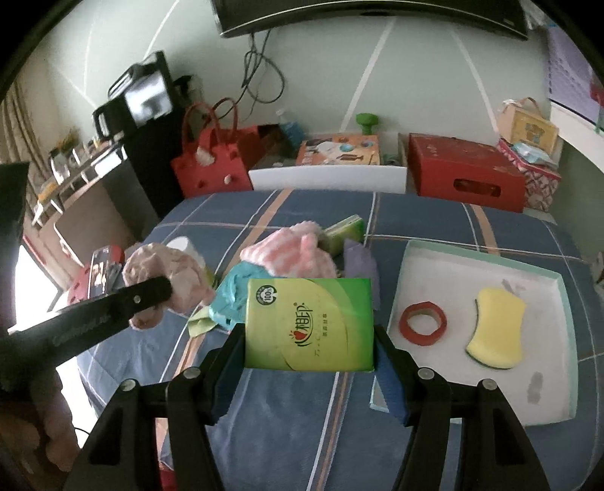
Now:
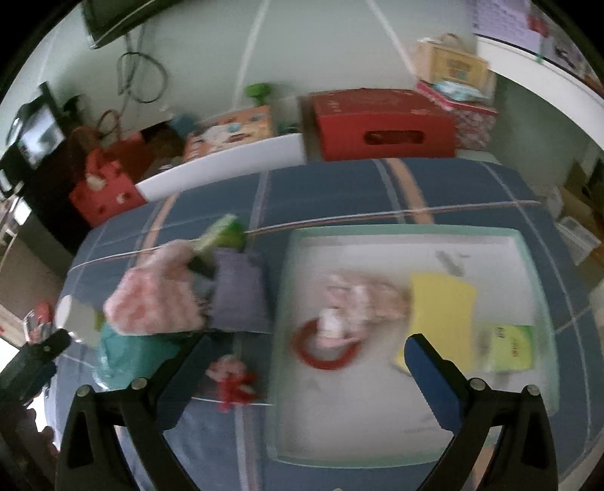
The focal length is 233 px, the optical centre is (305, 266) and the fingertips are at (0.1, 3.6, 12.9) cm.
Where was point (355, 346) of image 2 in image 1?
[440, 331]
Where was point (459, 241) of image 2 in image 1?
[519, 275]
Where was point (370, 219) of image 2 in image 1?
[458, 246]
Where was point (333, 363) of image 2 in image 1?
[423, 341]
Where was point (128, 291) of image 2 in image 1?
[281, 242]
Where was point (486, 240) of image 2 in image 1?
[537, 278]
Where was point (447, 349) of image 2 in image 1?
[501, 347]
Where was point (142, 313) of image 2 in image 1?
[297, 261]
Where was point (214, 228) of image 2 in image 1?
[344, 222]
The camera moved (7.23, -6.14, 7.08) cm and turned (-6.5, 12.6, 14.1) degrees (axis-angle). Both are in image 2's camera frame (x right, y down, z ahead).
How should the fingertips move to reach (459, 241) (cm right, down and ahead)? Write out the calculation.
Match in image 1: (519, 275)
Lens distortion: too large to triangulate
Depth by eye: about 24.3 cm
Right of the camera: about 19.2 cm
Down from the camera: about -3.2 cm
Offset = (right, down, depth) - fingertips = (19.2, -3.2, 24.3) - (0.1, 3.6, 12.9) = (19.1, -6.8, 11.4) cm
Between the fingers? no
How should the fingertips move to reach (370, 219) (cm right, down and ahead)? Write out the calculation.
Match in image 1: (458, 246)
Lens distortion: too large to triangulate
Depth by eye: about 29.5 cm
Right of the camera: about 8.6 cm
Down from the camera: about -6.3 cm
Offset = (right, down, depth) - fingertips = (8.6, -6.3, 29.5) - (0.1, 3.6, 12.9) = (8.5, -9.9, 16.6) cm
Between the fingers? no
